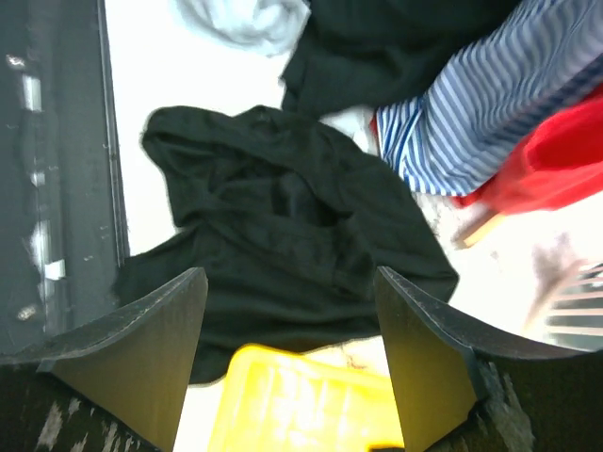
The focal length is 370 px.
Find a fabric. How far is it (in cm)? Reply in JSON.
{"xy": [285, 218], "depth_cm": 32.5}
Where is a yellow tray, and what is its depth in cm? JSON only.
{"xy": [285, 402], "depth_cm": 35.6}
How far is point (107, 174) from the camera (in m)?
0.36
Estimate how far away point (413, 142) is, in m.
0.40
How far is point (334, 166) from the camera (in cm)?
37.5
